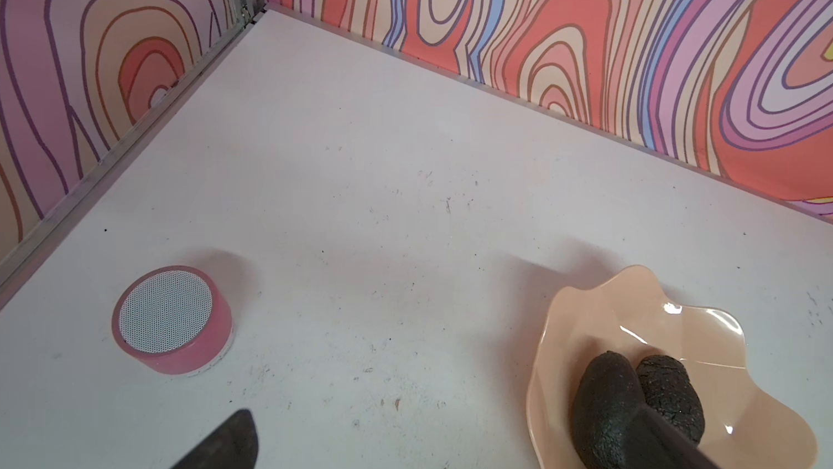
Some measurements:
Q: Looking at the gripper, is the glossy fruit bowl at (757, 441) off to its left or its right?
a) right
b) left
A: a)
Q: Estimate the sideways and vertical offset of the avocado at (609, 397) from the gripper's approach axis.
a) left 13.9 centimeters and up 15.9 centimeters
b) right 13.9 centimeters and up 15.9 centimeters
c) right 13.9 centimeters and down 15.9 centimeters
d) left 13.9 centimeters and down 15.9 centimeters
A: c)
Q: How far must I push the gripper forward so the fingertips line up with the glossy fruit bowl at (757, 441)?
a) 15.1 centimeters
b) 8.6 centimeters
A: a)
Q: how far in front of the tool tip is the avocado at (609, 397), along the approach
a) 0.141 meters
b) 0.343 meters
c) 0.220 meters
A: a)
